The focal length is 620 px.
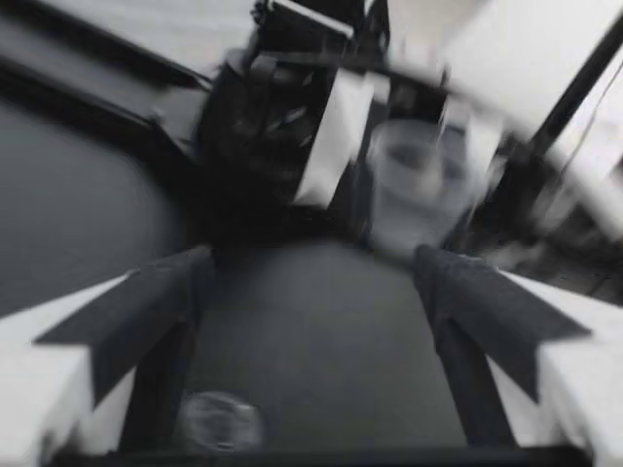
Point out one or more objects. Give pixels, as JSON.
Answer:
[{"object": "cup", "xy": [420, 185]}]

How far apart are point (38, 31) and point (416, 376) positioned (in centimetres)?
52.1

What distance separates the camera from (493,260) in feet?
2.342

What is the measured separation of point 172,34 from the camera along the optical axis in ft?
2.744

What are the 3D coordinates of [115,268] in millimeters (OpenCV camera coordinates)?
(-146, 26, 421)

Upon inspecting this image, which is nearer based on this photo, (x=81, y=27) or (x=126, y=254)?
(x=126, y=254)

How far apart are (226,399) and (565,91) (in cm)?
55.0

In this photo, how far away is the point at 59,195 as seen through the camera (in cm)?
45.8

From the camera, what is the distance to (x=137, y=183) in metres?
0.513

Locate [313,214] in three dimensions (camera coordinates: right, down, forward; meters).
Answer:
(-0.016, -0.015, 0.597)

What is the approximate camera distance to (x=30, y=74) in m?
0.544

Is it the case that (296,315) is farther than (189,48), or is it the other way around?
(189,48)

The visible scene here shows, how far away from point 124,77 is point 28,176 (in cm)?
23.1

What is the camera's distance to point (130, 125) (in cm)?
55.7

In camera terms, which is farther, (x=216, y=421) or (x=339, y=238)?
(x=339, y=238)

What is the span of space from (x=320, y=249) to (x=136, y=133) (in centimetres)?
19.6

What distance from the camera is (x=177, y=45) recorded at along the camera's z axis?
813 mm

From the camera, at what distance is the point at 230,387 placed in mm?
379
